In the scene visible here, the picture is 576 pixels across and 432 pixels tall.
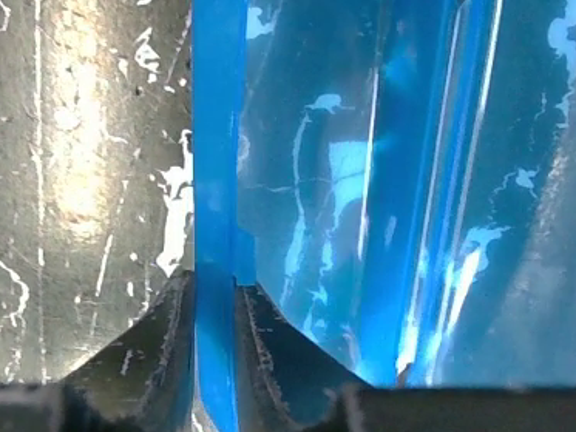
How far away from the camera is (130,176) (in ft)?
0.560

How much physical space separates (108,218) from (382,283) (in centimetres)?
8.3

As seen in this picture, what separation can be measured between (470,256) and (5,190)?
0.452ft

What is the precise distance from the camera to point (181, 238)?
179 millimetres

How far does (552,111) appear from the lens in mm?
160

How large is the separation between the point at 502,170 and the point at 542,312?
0.048 metres

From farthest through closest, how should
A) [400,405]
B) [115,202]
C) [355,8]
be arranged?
[115,202] → [355,8] → [400,405]

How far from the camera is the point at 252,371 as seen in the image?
99mm

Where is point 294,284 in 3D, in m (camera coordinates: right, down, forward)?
(0.001, 0.021, 0.184)

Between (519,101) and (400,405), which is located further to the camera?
(519,101)

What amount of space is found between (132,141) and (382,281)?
83 mm

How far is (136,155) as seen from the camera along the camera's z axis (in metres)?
0.168

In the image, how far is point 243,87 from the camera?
156 millimetres

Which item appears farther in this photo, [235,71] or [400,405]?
[235,71]

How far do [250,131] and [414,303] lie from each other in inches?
2.82

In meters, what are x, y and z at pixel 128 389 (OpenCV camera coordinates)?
(-0.020, 0.022, 0.076)

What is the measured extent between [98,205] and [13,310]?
53mm

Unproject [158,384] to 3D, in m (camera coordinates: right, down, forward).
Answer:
(-0.019, 0.025, 0.087)

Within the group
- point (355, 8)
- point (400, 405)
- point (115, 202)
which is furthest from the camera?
point (115, 202)

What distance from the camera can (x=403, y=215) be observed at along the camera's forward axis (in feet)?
0.567

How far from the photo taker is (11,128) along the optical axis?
165mm

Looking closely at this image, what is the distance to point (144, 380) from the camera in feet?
0.266

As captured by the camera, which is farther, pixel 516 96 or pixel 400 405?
pixel 516 96
